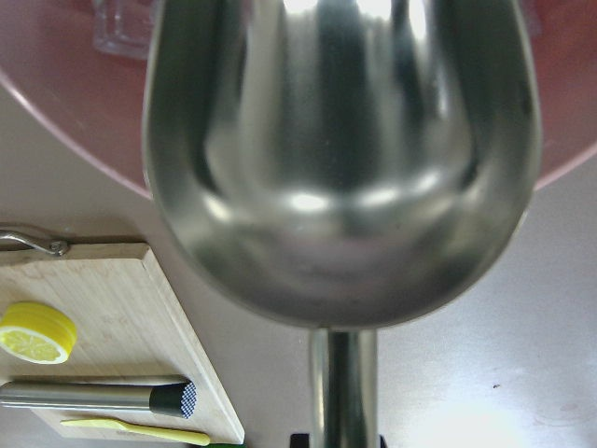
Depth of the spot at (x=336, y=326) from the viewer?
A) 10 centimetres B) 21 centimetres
A) 10 centimetres

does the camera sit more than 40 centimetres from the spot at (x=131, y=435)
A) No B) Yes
B) Yes

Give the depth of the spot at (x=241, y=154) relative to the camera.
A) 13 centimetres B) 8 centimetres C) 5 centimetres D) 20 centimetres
A) 13 centimetres

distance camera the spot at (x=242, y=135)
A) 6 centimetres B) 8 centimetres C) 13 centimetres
C) 13 centimetres

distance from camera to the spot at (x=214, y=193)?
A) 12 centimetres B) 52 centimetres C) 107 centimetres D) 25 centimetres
A) 12 centimetres

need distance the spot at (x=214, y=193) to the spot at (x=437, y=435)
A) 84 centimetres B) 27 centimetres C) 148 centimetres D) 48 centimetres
D) 48 centimetres

